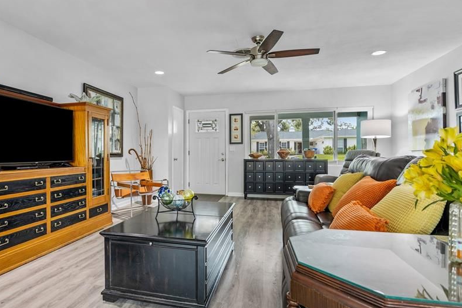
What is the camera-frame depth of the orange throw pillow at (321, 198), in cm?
270.9
